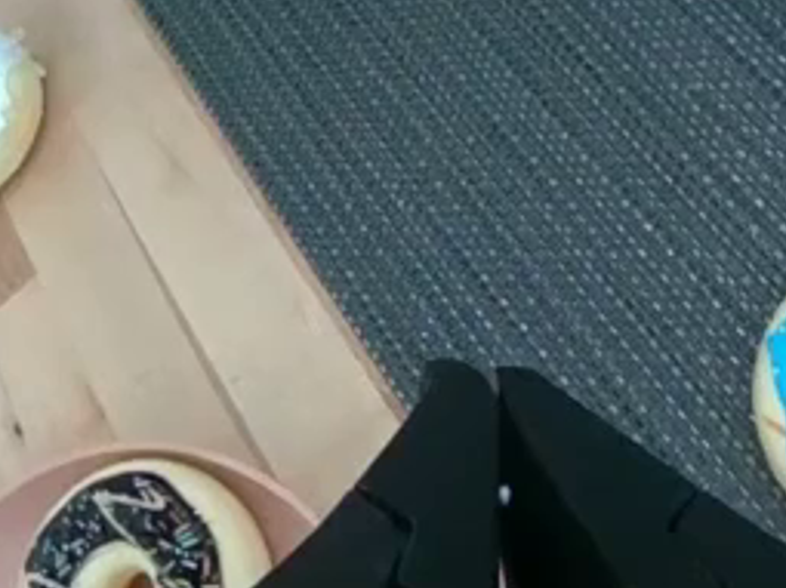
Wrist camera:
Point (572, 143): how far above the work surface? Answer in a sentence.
Its height is 0.0 cm.
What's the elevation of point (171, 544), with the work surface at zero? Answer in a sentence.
Its height is 3.4 cm.
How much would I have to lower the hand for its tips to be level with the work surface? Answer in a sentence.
The drop is 19.1 cm.
